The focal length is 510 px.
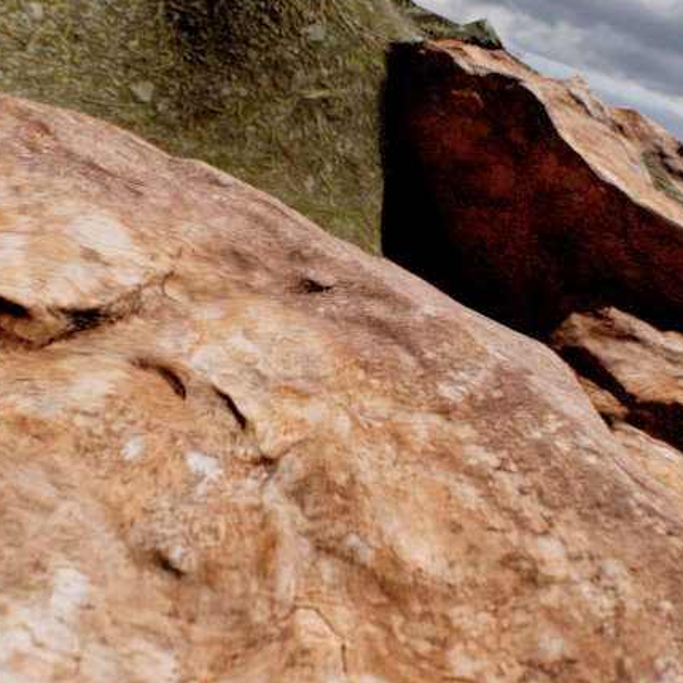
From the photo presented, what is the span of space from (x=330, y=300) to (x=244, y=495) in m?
7.68

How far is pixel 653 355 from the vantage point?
24.4 m

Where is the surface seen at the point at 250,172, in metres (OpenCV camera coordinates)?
(-4.46, -8.37, 24.26)

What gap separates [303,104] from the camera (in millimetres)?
27130

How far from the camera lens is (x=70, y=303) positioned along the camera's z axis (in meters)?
14.2

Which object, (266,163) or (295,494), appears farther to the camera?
(266,163)

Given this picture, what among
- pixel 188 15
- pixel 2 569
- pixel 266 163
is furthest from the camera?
pixel 188 15

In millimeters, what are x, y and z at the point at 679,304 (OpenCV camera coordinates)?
(17566, -2037, 26717)

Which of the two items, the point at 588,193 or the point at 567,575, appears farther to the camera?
the point at 588,193

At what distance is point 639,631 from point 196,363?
12.2 m

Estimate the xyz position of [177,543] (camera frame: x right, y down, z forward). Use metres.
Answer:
(-3.46, 4.19, 11.17)

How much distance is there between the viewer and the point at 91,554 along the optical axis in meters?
10.4

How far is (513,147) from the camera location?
2713 cm

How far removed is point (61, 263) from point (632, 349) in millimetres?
24033

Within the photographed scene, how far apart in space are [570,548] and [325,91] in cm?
2525

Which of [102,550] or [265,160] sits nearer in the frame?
[102,550]

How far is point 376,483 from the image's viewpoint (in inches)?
513

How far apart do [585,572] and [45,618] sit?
36.0 ft

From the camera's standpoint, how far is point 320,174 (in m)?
26.2

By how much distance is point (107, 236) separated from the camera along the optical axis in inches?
637

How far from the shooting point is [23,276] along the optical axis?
532 inches

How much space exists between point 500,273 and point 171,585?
21.7 m

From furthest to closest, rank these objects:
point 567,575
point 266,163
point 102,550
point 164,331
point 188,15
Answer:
1. point 188,15
2. point 266,163
3. point 164,331
4. point 567,575
5. point 102,550
